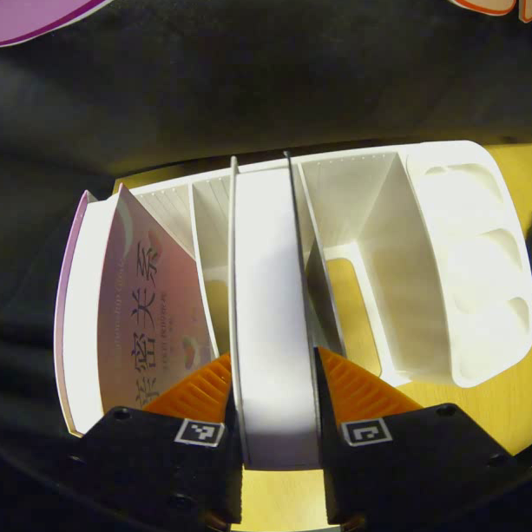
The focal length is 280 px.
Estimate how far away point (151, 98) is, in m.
0.218
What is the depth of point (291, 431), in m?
0.081
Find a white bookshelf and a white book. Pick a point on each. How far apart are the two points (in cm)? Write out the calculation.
White bookshelf: at (463, 259), depth ≈ 20.4 cm
White book: at (267, 303), depth ≈ 11.7 cm
Offset in the image plane ≈ 16.6 cm
Depth offset = 20.4 − 11.7 = 8.7 cm
Straight-line distance = √(offset in the image plane² + depth offset²) = √(16.6² + 8.7²) = 18.7 cm
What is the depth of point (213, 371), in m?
0.111
